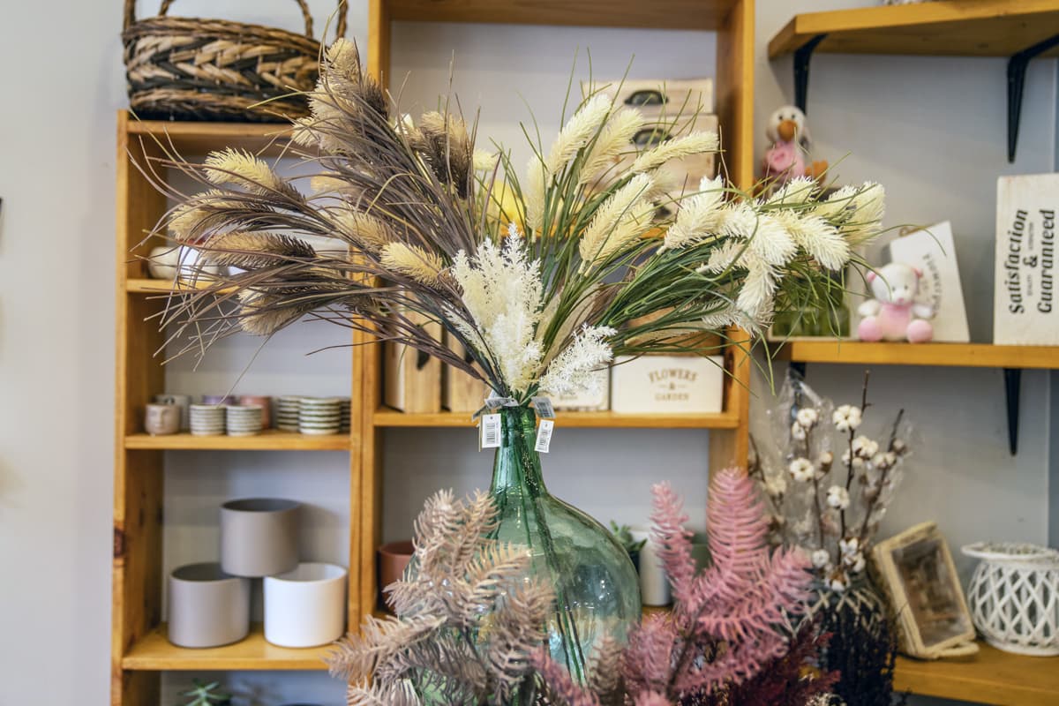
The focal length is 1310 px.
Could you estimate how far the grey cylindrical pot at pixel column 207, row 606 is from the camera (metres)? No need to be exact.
2.59 m.
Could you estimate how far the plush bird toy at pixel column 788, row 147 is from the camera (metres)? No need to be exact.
2.66 m.
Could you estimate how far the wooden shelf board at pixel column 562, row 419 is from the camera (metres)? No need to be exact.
2.53 m.
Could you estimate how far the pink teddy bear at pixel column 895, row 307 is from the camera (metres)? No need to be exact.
2.59 m.
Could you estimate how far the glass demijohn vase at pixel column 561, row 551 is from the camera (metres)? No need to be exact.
1.64 m.
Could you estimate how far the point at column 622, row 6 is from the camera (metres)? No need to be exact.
2.67 m.
